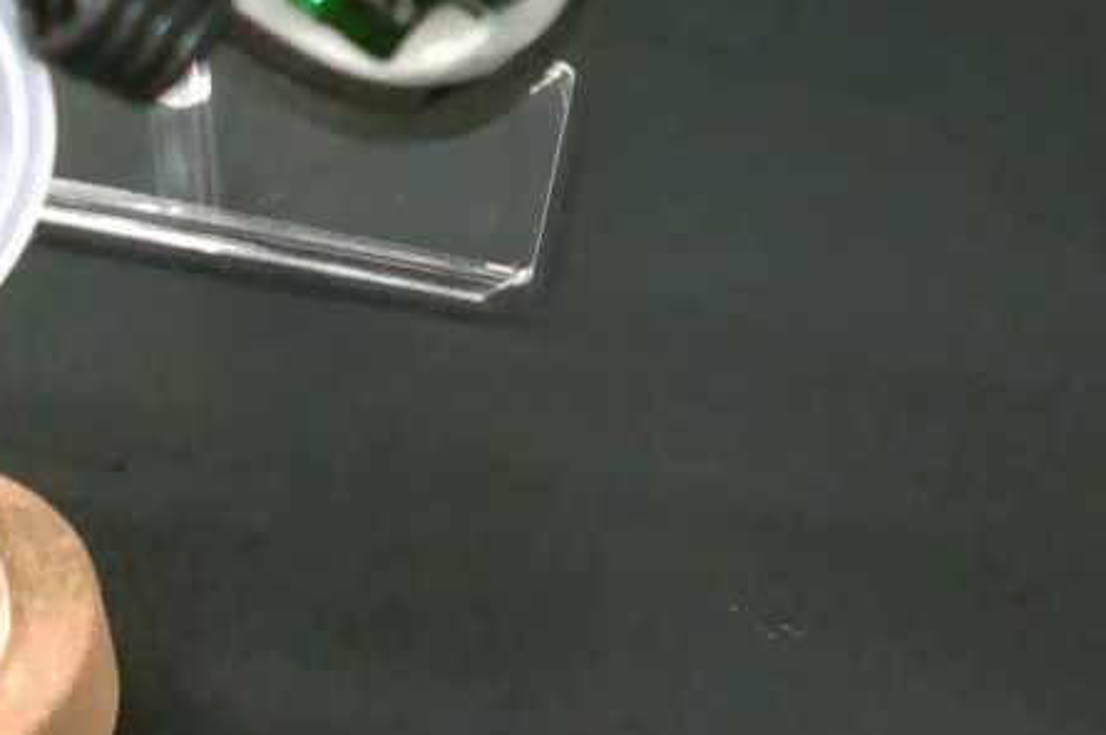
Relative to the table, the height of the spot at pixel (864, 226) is 0.0 cm.
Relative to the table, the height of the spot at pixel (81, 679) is 2.5 cm.
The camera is 27.4 cm above the table.
